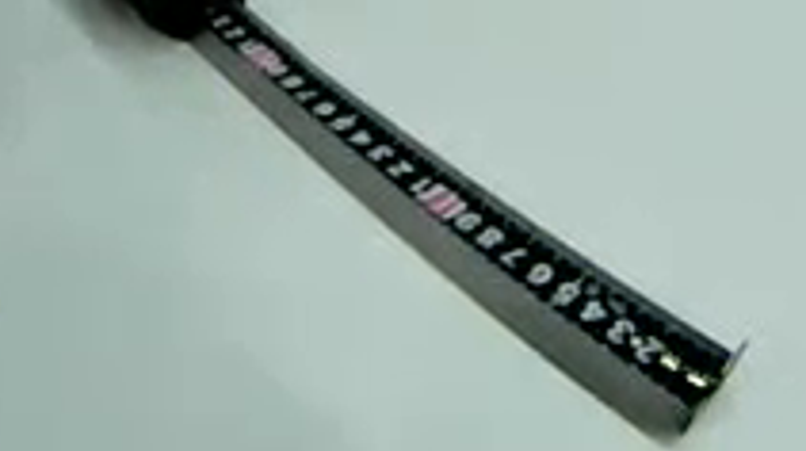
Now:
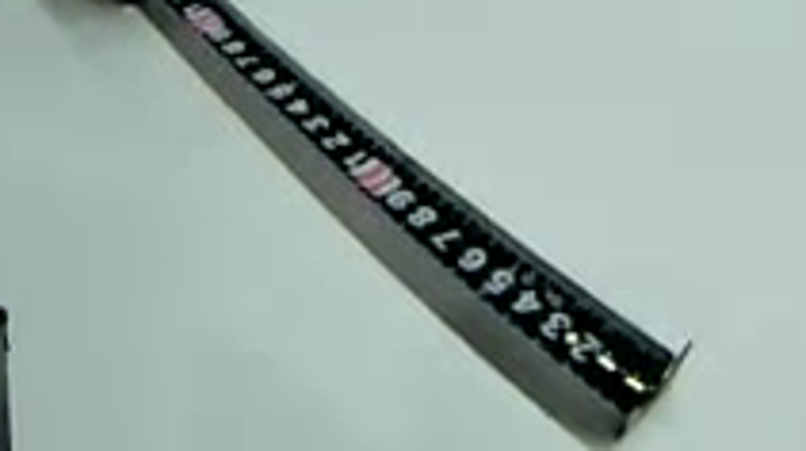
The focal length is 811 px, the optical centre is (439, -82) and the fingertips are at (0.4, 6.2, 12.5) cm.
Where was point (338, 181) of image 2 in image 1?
[405, 206]
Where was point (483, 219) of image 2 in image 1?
[548, 238]
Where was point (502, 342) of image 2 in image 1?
[570, 347]
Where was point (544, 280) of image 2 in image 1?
[607, 291]
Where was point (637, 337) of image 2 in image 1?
[696, 338]
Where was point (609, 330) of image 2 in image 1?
[670, 333]
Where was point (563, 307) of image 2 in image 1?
[627, 314]
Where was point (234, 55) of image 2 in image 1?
[293, 89]
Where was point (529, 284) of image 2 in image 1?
[593, 295]
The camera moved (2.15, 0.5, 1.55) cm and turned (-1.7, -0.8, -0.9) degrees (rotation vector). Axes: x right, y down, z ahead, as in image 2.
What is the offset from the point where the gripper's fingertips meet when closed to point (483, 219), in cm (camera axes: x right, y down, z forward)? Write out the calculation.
In image 1: (548, 238)
Lens distortion: large, but it mostly cancels out here
Without the rotation = (548, 238) rotated by (1.7, 0.8, 0.9) degrees = (553, 213)
Shift in x = 553 - 483 = 70 px
Pixels from centre = 553 - 439 = 114 px
Depth = (focal length · move right - pixels from centre · move ahead) / shift = (811 · 2.15 - 114 · 1.55) / 70 = (1743.65 - 176.7) / 70 = 1566.95 / 70 = 22.4 cm
Right of the camera ≈ 1.3 cm
Down from the camera ≈ 8.7 cm
Offset = (right, down, depth) - fingertips = (1.3, 8.7, 22.4) - (0.4, 6.2, 12.5) = (0.9, 2.5, 9.9) cm
Between the fingers? no
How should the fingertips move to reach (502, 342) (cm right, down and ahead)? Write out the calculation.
In image 1: (570, 347)
Lens distortion: too large to triangulate
Depth by eye ≈ 18.8 cm
Right of the camera ≈ 1.6 cm
Down from the camera ≈ 10.9 cm
Offset = (right, down, depth) - fingertips = (1.6, 10.9, 18.8) - (0.4, 6.2, 12.5) = (1.2, 4.7, 6.3) cm
Between the fingers? no
